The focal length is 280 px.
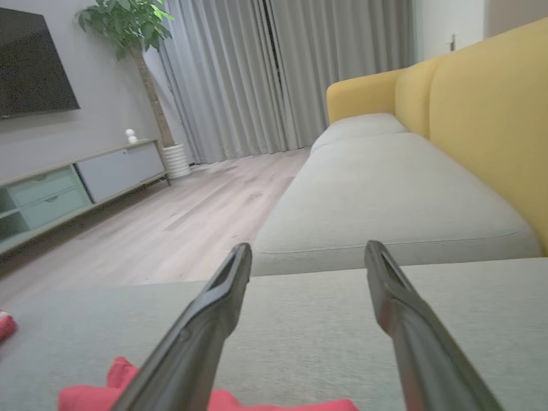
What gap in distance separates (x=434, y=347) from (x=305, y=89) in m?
3.695

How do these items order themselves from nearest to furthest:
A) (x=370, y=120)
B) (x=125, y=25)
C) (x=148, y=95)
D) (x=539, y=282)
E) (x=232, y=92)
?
(x=539, y=282) < (x=370, y=120) < (x=125, y=25) < (x=148, y=95) < (x=232, y=92)

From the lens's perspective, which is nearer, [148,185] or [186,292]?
[186,292]

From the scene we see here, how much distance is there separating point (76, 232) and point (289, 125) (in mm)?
2509

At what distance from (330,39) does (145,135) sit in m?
2.325

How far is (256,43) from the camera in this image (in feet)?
11.217

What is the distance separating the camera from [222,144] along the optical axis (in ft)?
13.004

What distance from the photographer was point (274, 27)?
3.310 meters

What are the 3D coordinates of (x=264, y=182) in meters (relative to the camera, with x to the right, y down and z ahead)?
(-0.081, -0.189, 2.442)

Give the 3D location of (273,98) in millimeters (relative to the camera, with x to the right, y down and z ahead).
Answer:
(5, -1310, 3580)

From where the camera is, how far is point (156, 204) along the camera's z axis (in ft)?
8.313

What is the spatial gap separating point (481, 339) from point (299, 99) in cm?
358.2

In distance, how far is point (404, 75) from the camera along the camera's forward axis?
6.549 ft

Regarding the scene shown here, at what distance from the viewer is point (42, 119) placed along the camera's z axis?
92.61 inches

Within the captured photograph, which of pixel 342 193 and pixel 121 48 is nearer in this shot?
pixel 342 193

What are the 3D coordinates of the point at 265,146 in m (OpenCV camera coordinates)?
(-0.102, -0.767, 3.818)

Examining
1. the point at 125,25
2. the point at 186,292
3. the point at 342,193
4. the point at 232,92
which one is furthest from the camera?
the point at 232,92

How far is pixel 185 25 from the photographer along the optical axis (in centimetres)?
355.4

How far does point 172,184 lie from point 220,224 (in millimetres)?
1671

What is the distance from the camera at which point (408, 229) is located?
19.37 inches

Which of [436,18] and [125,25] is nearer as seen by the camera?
[436,18]

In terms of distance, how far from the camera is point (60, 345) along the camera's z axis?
1.173ft

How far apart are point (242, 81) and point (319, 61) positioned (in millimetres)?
968
